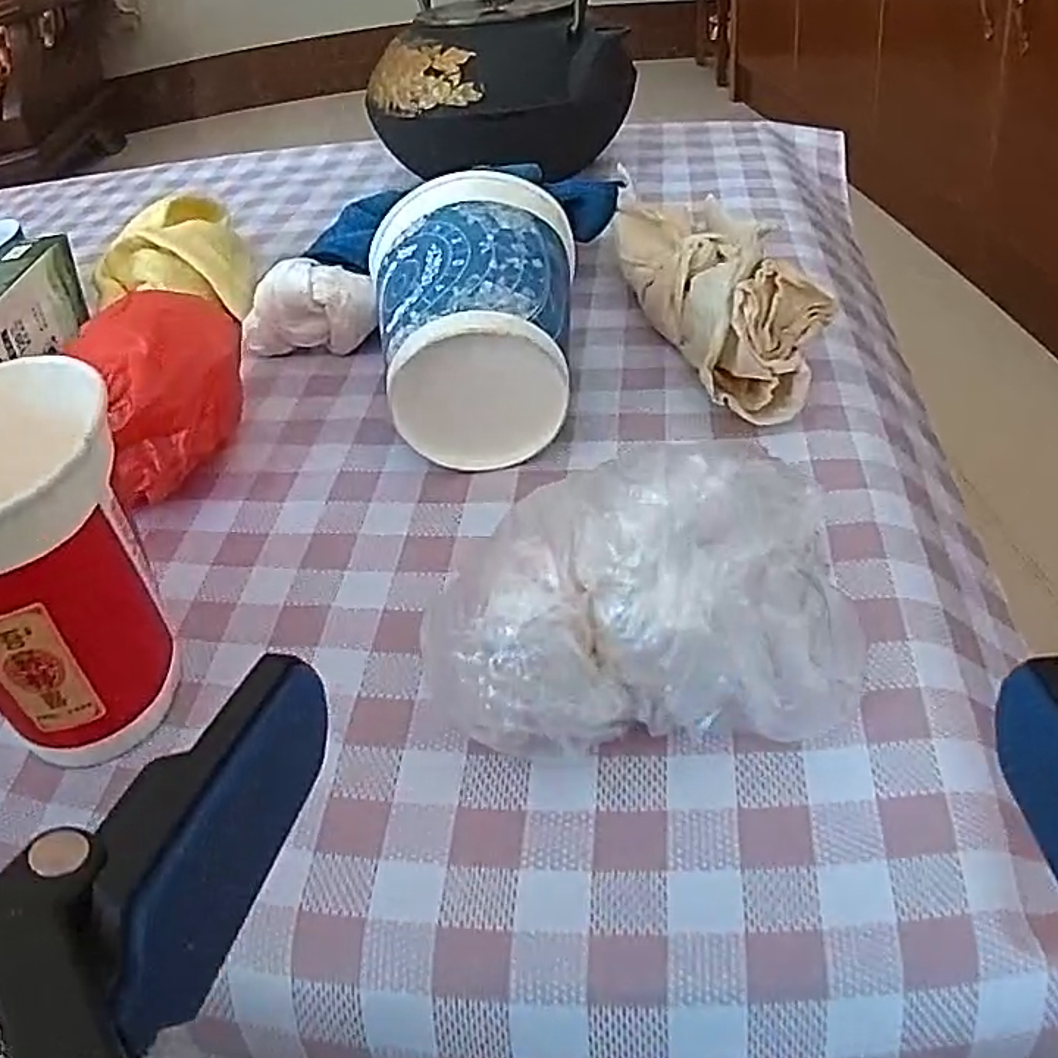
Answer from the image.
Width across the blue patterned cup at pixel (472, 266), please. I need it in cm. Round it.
Maybe 6 cm.
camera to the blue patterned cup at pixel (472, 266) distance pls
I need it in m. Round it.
That's 0.26 m.
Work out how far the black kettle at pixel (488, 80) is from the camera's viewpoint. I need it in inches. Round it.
Roughly 16 in from the viewpoint.
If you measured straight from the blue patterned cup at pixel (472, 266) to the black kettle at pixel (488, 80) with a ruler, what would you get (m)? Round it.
Best guess: 0.20 m.
